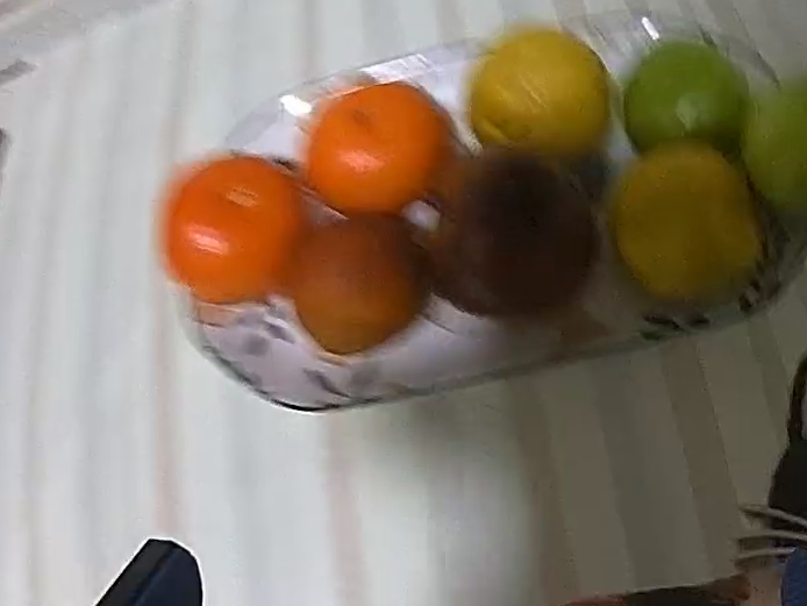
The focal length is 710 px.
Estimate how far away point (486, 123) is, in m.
0.270
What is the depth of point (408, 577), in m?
0.263
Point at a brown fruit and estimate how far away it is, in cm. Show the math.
Position in the image: (519, 234)
Endpoints: (431, 231), (601, 240)
Apparent size = sqrt((601 - 431)**2 + (240 - 231)**2) = 170 px
Real size ~ 6.0 cm
Distance from the camera = focal length * real size / apparent size = 710 * 6.0 / 170 = 25.1 cm
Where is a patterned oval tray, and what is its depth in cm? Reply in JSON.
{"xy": [368, 379], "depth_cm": 27.5}
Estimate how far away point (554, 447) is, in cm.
27.3
